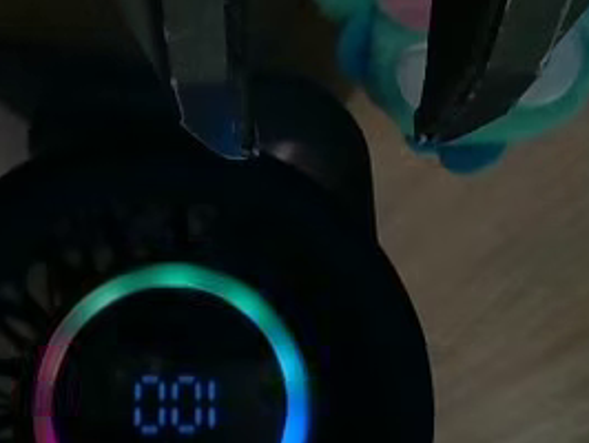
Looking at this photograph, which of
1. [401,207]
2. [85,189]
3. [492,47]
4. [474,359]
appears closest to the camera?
[492,47]

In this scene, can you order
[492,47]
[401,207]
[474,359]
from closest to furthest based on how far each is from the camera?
[492,47], [401,207], [474,359]

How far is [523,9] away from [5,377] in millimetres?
159

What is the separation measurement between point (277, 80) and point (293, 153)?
0.079 ft

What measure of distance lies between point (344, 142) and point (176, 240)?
0.283 ft

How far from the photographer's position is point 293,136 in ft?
0.898

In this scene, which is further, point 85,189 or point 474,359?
point 474,359

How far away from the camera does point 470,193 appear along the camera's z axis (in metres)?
0.364

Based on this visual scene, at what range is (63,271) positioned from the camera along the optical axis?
206 mm

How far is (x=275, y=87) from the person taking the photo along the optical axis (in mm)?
275

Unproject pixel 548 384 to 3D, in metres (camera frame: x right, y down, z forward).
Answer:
(0.166, 0.106, 0.579)

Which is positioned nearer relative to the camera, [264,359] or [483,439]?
[264,359]

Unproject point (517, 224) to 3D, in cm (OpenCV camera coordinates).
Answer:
(9.8, 0.2, 39.3)

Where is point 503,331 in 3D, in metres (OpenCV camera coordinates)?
(0.116, 0.061, 0.492)

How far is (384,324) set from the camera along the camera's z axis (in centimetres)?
23.1

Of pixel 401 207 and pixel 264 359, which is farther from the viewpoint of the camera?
pixel 401 207

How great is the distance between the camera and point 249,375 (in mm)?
220

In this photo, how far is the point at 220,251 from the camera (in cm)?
22.1

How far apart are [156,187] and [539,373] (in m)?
0.405

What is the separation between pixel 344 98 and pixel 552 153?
0.316ft

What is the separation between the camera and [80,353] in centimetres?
20.7

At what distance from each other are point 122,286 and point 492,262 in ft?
0.811

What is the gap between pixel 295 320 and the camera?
0.227 m
